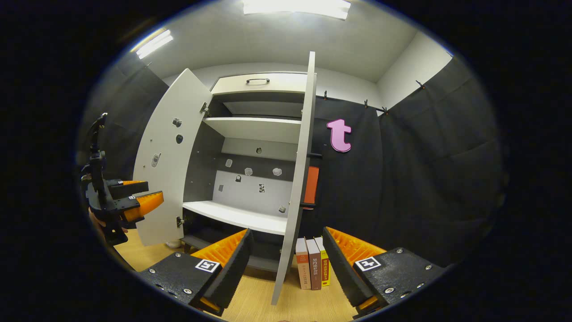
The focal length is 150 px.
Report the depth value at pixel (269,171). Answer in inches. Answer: Estimated at 30.8 inches.
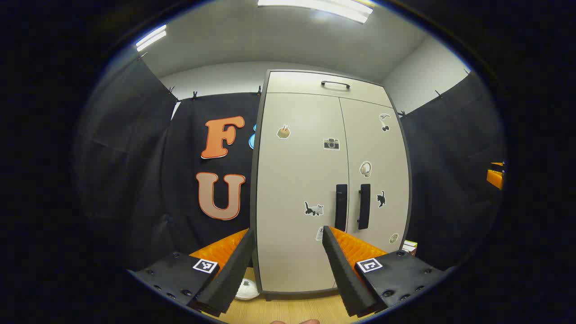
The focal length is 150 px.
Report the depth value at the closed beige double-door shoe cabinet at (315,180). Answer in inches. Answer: Estimated at 15.2 inches.
